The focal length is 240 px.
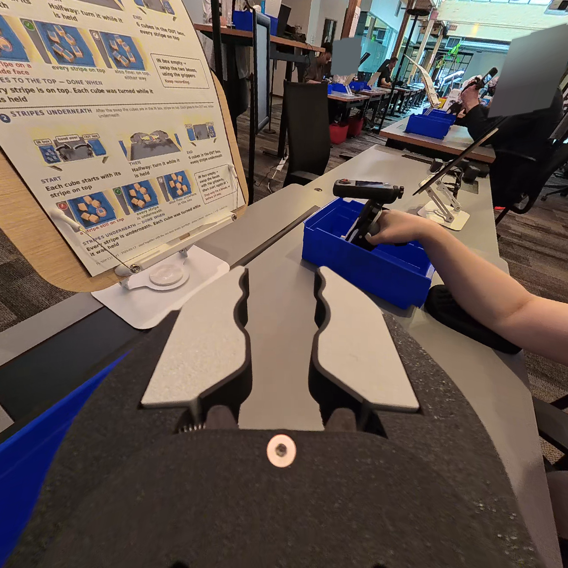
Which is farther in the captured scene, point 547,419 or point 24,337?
point 547,419

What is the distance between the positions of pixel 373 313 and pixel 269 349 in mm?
331

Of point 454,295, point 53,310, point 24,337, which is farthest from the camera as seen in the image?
point 454,295

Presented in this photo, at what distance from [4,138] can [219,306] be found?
0.943 ft

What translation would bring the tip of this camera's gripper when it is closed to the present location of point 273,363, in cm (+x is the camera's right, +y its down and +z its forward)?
(-1.7, 13.7, 24.2)

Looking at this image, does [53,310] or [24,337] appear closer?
[24,337]

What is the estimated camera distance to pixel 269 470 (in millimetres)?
47

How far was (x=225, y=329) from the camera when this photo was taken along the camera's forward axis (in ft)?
0.28

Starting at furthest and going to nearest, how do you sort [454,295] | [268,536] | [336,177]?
[336,177] → [454,295] → [268,536]

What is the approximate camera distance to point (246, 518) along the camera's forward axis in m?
0.04

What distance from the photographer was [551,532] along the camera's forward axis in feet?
0.91

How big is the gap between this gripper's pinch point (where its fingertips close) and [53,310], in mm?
471

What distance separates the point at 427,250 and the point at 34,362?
0.67 m

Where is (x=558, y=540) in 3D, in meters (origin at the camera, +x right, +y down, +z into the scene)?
(0.344, 0.321, 0.299)

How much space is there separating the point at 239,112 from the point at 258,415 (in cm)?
304.3

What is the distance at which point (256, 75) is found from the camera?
781 mm

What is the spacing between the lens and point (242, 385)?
0.238 feet

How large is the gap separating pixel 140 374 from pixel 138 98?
0.36 metres

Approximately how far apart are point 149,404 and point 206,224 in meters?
0.37

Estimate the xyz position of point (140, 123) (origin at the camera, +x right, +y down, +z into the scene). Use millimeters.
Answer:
(-178, -199, 296)

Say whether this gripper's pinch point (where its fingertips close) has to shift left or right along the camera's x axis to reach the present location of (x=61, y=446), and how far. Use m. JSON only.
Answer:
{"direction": "left", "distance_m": 0.048}

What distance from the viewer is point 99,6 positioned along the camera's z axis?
25.8 cm

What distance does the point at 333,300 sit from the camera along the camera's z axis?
101 millimetres

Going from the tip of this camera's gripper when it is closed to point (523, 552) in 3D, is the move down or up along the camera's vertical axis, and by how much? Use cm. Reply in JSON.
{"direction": "down", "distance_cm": 5.4}

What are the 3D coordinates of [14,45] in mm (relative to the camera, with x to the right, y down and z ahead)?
(-238, -210, 211)

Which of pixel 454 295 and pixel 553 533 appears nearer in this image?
pixel 553 533

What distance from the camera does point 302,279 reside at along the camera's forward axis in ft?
1.78
